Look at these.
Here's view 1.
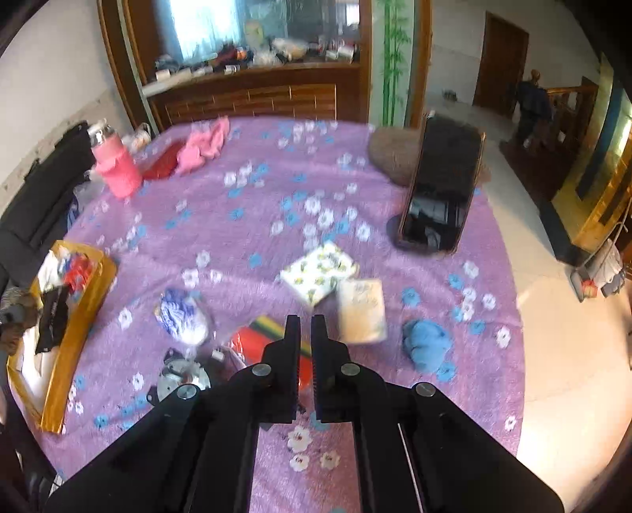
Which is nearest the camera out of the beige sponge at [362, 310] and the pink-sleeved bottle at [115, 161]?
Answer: The beige sponge
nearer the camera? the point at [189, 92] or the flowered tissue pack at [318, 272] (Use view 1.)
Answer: The flowered tissue pack at [318, 272]
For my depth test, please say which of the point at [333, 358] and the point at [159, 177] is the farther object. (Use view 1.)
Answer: The point at [159, 177]
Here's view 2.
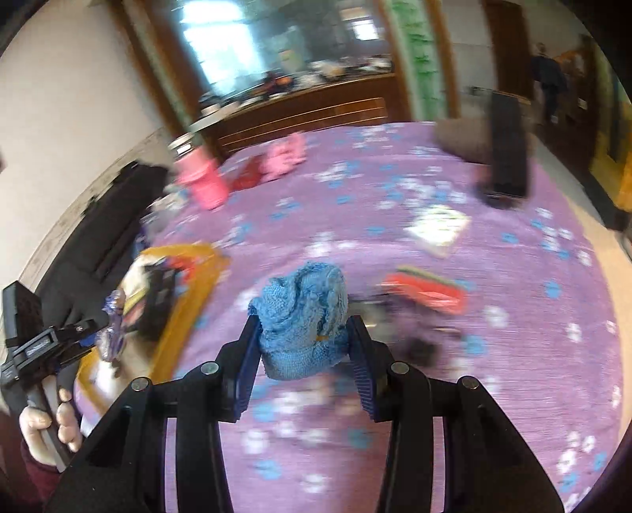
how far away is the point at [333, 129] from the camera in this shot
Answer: 24.1 inches
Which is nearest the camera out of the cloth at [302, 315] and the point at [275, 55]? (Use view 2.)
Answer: The cloth at [302, 315]
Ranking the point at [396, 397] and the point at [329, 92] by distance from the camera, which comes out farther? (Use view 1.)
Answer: The point at [329, 92]
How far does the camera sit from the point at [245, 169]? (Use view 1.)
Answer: 16.5 inches
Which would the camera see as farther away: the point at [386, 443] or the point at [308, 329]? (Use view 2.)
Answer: The point at [386, 443]
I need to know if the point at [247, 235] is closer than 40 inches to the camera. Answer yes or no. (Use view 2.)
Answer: Yes
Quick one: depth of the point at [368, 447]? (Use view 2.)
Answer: 6.1 inches
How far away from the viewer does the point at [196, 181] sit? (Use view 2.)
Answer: 18.5 inches
